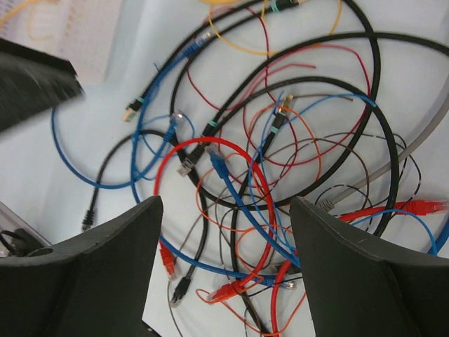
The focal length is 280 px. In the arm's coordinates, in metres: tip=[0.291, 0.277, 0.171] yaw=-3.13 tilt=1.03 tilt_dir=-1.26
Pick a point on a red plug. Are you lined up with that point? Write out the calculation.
Red plug: at (165, 254)
Where the gripper would land if lowered vertically: (294, 195)
Error right in the image ≈ -0.165 m
Error up in the image ≈ -0.076 m
Image right, in the arm's axes = (cos(yaw), sin(yaw)) = (cos(-3.13), sin(-3.13)) = (-1.000, -0.012)
Image up, in the arm's axes = (-sin(yaw), cos(yaw)) = (0.012, -1.000)
Move = error right · image right + error up · image up = -0.165 · (-1.000, -0.012) + (-0.076) · (0.012, -1.000) = (0.164, 0.078) m
Goal = tip + move = (0.291, 0.277) + (0.164, 0.078) = (0.455, 0.355) m
Length of the move = √(0.164² + 0.078²) = 0.182 m
Lined up (within 0.02 m)? 0.182 ≥ 0.02, so no
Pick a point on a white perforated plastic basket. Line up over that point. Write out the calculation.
White perforated plastic basket: at (74, 31)
Where the gripper would land if lowered vertically: (294, 195)
Error right in the image ≈ -0.243 m
Error up in the image ≈ 0.200 m
Image right, in the arm's axes = (cos(yaw), sin(yaw)) = (cos(-3.13), sin(-3.13)) = (-1.000, -0.012)
Image up, in the arm's axes = (-sin(yaw), cos(yaw)) = (0.012, -1.000)
Move = error right · image right + error up · image up = -0.243 · (-1.000, -0.012) + 0.200 · (0.012, -1.000) = (0.245, -0.197) m
Goal = tip + move = (0.291, 0.277) + (0.245, -0.197) = (0.536, 0.080) m
Length of the move = √(0.245² + (-0.197)²) = 0.314 m
Lined up before moving (within 0.02 m)? 0.314 ≥ 0.02, so no
